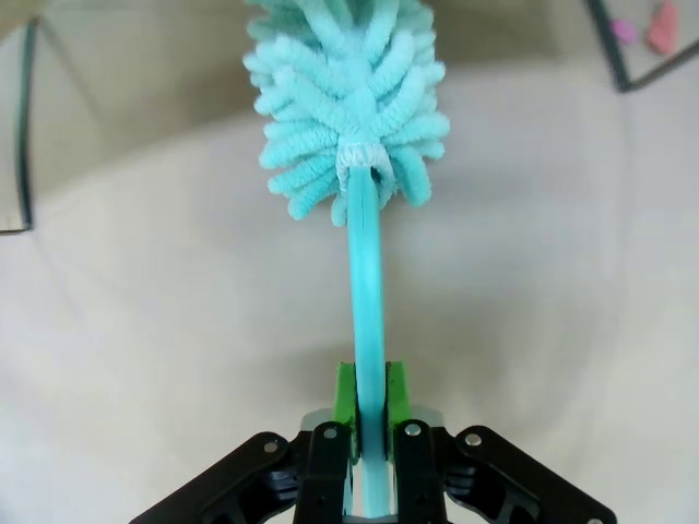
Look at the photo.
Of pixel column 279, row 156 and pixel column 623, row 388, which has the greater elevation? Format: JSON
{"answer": "pixel column 279, row 156"}
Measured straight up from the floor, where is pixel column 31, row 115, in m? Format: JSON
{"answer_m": 0.000}
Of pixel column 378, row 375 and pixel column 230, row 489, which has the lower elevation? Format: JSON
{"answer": "pixel column 378, row 375"}
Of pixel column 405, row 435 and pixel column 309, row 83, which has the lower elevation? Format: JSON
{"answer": "pixel column 309, row 83"}
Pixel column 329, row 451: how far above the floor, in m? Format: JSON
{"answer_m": 0.104}
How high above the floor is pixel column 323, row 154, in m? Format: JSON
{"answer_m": 0.060}
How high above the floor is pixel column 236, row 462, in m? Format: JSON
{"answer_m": 0.111}
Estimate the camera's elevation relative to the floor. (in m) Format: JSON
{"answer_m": 0.190}
